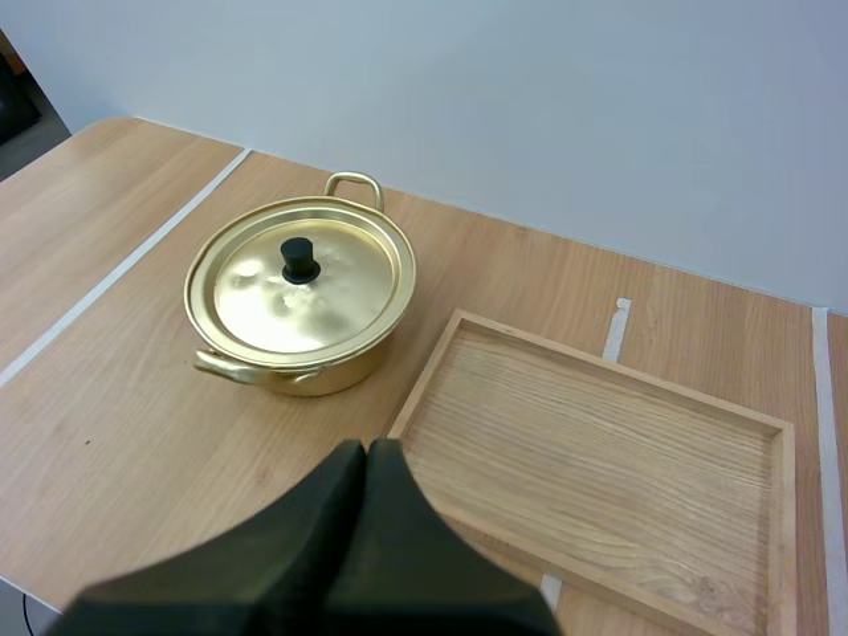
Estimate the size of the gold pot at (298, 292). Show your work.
Real size ≈ 16.1 cm
Edge pixels: (205, 340), (411, 249)
Apparent size = √((411 - 205)² + (340 - 249)²) = 225 px
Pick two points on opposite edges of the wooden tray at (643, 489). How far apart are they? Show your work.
Real size ≈ 26.0 cm
Edge pixels: (400, 413), (794, 548)
Apparent size = √((794 - 400)² + (548 - 413)²) = 416 px
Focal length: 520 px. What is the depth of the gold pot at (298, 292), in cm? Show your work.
Distance from the camera = focal length × real size / apparent size = 520 × 16.1 / 225 = 37.2 cm
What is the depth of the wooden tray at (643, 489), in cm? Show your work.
Distance from the camera = focal length × real size / apparent size = 520 × 26.0 / 416 = 32.5 cm
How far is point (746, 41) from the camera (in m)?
0.331
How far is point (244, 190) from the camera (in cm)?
55.6
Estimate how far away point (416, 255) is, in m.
0.496
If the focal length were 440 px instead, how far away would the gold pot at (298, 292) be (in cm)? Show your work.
Distance from the camera = focal length × real size / apparent size = 440 × 16.1 / 225 = 31.5 cm
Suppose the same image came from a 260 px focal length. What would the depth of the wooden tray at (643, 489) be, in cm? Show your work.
Distance from the camera = focal length × real size / apparent size = 260 × 26.0 / 416 = 16.2 cm
